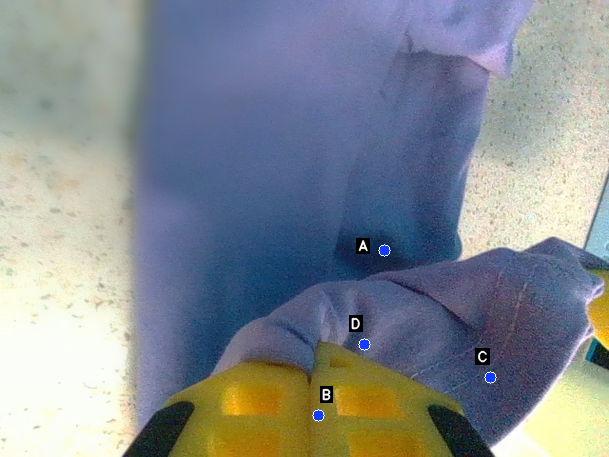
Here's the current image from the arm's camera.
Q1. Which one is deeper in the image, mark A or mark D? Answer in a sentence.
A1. Mark A, it's more distant.

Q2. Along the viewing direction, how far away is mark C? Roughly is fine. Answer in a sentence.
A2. I'd say 125mm.

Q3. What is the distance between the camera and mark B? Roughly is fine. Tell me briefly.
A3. Roughly 59mm.

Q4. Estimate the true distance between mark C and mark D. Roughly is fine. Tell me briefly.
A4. Close to 48mm.

